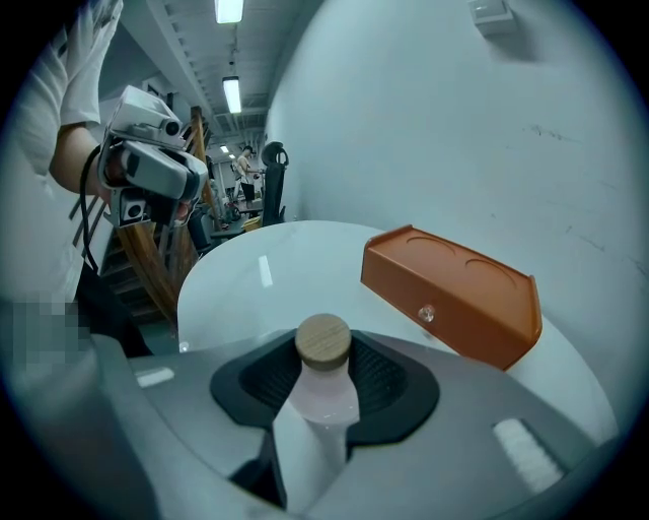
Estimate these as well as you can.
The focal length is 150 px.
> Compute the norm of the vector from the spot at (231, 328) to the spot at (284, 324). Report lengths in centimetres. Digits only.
8.1
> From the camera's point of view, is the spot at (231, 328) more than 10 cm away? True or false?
true
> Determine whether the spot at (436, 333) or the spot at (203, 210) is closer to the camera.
spot at (436, 333)
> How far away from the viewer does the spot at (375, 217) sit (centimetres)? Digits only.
57.8
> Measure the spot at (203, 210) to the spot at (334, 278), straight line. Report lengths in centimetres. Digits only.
251.3
